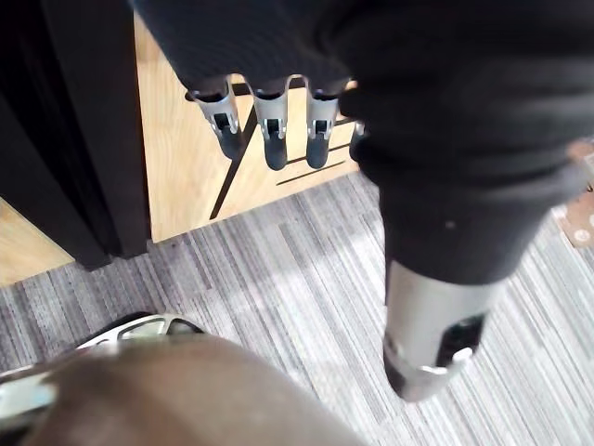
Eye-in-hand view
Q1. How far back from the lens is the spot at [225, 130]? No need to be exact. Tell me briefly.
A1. 0.16 m, roughly.

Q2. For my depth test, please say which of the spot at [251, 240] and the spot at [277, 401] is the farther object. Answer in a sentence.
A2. The farther one is the spot at [251, 240].

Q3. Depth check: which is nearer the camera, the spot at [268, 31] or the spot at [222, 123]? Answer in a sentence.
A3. The spot at [268, 31] is in front.

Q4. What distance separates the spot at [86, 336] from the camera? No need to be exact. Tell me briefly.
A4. Looks like 0.58 m.

